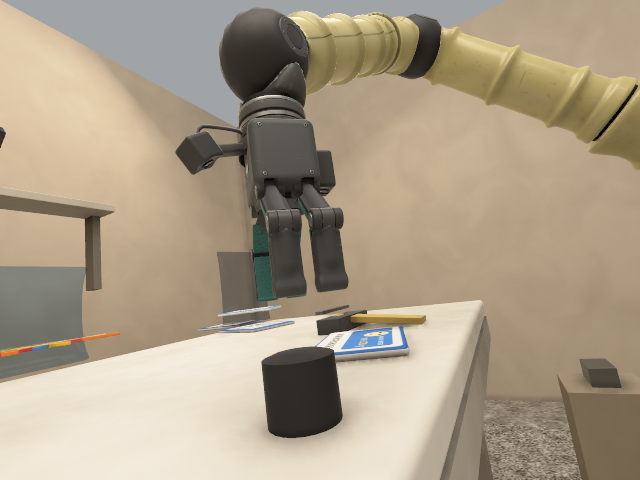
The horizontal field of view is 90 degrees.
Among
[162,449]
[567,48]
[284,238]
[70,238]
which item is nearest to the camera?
[284,238]

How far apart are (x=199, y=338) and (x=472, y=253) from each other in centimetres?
182.8

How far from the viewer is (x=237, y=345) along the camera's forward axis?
77.0 cm

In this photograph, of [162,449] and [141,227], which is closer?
[162,449]

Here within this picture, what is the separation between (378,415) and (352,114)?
107.74 inches

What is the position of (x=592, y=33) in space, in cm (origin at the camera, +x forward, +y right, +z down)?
(196.0, 165.7, -125.6)

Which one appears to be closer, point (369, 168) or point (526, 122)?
point (526, 122)

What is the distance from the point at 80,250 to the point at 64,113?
0.831 meters

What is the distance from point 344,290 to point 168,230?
1425 millimetres

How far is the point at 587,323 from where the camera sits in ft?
6.123

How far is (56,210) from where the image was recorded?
1.242 m

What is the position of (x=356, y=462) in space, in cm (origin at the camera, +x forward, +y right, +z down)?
(18.6, 2.1, 12.8)

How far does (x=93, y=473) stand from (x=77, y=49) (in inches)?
106.16

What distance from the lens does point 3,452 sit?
0.276 m

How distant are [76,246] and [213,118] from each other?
174.3 centimetres

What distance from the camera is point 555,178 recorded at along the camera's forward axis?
6.540ft

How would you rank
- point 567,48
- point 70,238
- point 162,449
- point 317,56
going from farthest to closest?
point 567,48 → point 70,238 → point 317,56 → point 162,449

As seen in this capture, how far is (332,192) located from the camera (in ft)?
8.980

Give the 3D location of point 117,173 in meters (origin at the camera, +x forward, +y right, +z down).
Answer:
(2.137, -1.342, -0.441)

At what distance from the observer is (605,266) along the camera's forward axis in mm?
1847

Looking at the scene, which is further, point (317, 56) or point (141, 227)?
point (141, 227)

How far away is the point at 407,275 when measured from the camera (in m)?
2.381

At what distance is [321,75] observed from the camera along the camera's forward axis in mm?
361
